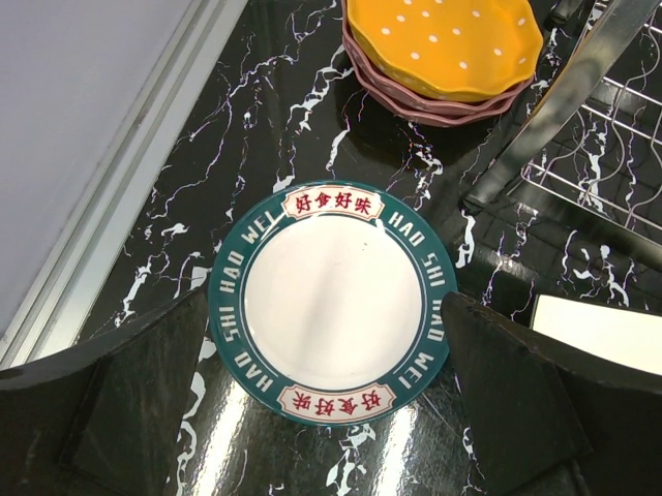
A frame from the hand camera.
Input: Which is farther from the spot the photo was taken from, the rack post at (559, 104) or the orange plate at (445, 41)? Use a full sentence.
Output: Between the rack post at (559, 104) and the orange plate at (445, 41), the one lying at greater depth is the orange plate.
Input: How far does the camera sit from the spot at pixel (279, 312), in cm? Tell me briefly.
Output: The spot at pixel (279, 312) sits 33.1 cm from the camera.
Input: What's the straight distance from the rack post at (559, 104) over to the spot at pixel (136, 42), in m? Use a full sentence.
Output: As the crow flies, the rack post at (559, 104) to the spot at pixel (136, 42) is 0.396 m.
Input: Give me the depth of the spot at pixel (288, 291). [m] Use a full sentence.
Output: Looking through the camera, the spot at pixel (288, 291) is about 0.337 m away.
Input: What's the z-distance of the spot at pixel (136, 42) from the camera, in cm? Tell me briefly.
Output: The depth of the spot at pixel (136, 42) is 40.7 cm.
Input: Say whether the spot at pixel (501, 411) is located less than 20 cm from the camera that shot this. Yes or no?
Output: yes
